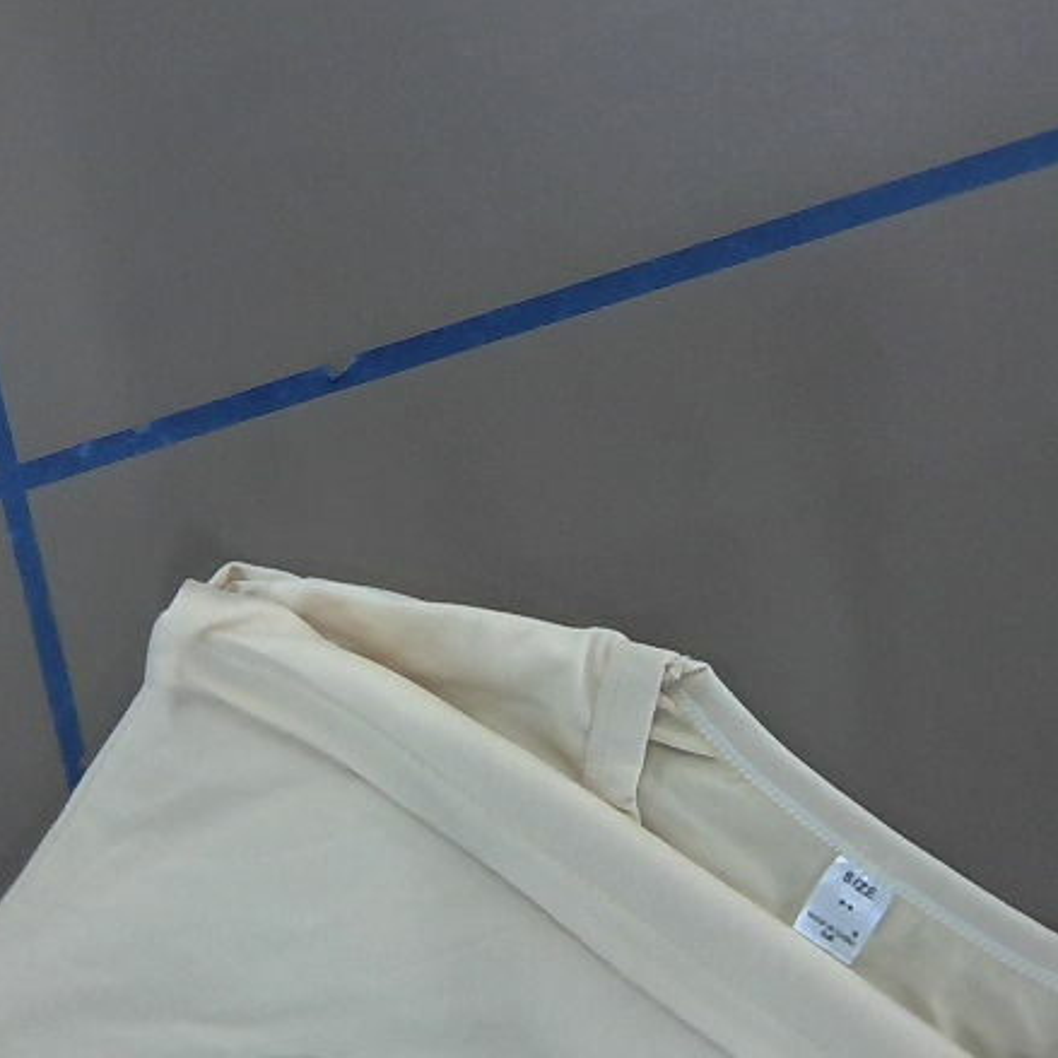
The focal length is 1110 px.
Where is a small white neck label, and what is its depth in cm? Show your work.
Location: (844, 907)
Edges: (821, 945), (869, 873)
Size in pixels = √((869 - 821)² + (945 - 873)²) = 87 px
Real size ≈ 2.6 cm
Distance from the camera = focal length · real size / size in pixels = 1110 · 2.6 / 87 = 33.2 cm
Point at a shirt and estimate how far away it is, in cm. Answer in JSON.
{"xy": [374, 818], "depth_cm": 35.0}
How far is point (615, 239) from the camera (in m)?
0.358
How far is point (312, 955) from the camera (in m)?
0.355
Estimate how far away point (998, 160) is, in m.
0.336
